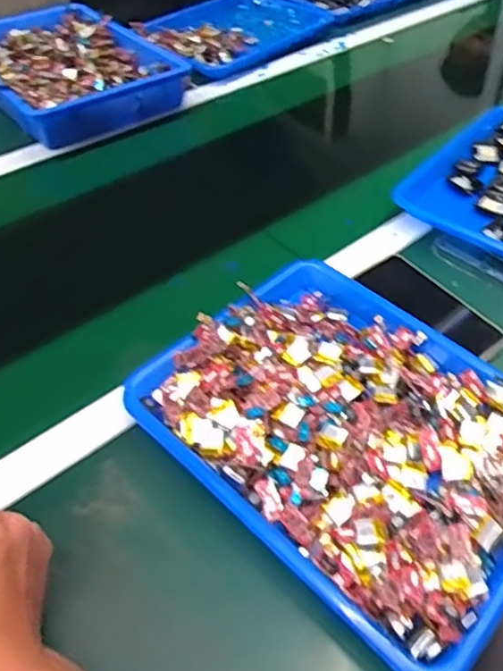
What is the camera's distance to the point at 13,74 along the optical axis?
0.932 m

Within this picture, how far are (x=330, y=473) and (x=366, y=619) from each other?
10.5 centimetres

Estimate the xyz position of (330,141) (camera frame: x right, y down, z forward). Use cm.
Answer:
(25.9, -64.0, 205.4)

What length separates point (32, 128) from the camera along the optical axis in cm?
83.2

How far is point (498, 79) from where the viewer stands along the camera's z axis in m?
1.482

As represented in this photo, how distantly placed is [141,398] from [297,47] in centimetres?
75.3

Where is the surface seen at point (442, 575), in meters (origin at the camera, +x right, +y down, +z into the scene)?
(0.134, 0.164, 0.463)

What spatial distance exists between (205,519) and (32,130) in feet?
1.895

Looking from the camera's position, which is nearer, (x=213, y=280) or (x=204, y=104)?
(x=213, y=280)

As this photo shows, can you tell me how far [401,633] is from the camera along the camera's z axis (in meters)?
0.447

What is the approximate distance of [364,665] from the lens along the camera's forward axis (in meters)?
0.447

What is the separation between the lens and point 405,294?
1.018 m

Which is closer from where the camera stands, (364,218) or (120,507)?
(120,507)

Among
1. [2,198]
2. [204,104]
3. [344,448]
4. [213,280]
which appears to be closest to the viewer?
[344,448]

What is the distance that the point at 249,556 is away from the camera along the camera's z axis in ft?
1.535

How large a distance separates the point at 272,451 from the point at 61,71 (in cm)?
69.9

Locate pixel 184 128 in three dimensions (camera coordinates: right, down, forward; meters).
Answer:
(-0.096, -0.299, 0.914)

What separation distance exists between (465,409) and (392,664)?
20.2 cm

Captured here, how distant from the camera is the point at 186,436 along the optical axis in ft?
1.768

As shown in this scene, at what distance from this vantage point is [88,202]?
2.676ft

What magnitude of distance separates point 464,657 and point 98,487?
286 mm

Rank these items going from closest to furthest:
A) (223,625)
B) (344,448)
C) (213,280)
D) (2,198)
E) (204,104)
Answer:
(223,625) → (344,448) → (213,280) → (2,198) → (204,104)

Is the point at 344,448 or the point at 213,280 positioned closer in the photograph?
the point at 344,448
